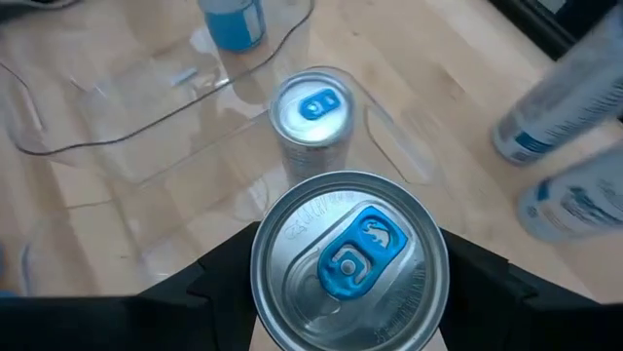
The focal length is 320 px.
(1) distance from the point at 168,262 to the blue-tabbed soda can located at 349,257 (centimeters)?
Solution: approx. 26.2 cm
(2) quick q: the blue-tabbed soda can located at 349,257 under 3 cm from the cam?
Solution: no
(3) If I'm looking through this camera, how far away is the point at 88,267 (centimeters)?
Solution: approx. 29.5 cm
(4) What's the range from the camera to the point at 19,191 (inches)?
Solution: approx. 12.7 in
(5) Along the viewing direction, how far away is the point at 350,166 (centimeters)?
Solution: approx. 32.2 cm
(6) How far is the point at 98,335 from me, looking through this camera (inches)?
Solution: approx. 1.4 in
